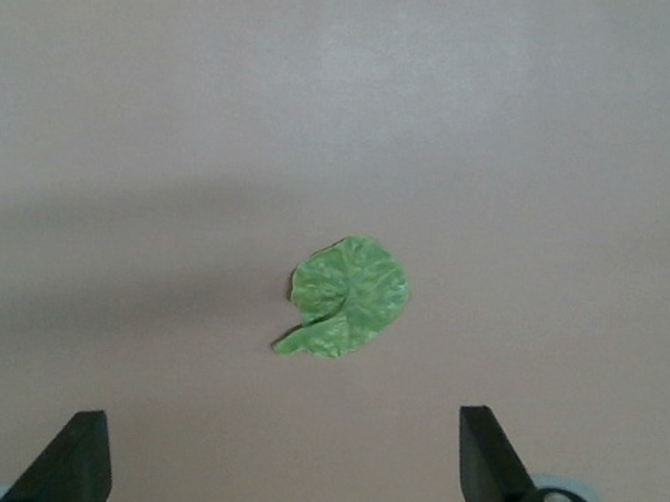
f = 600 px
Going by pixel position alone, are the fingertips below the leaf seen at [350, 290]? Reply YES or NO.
YES
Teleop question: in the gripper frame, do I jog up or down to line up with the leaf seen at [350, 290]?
down
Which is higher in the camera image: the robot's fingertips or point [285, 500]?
the robot's fingertips
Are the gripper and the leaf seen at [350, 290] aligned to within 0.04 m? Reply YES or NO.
NO
